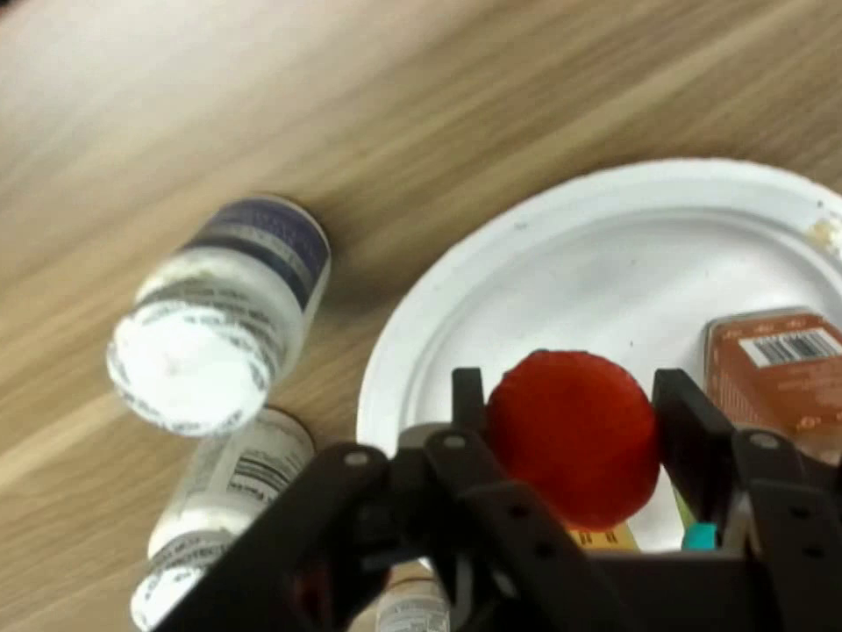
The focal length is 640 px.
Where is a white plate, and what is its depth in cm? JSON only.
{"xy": [663, 244], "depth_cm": 23.1}
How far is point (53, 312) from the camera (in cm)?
24.2
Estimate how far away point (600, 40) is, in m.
0.203
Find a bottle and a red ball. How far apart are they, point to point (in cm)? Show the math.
Bottle: at (210, 334), depth ≈ 15.4 cm
Red ball: at (574, 424), depth ≈ 14.4 cm
Difference in the image plane ≈ 8.7 cm
Depth difference = 15.4 − 14.4 = 1.0 cm
Total distance = √(difference in the image plane² + depth difference²) = √(8.7² + 1.0²) = 8.8 cm
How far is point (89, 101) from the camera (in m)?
0.208
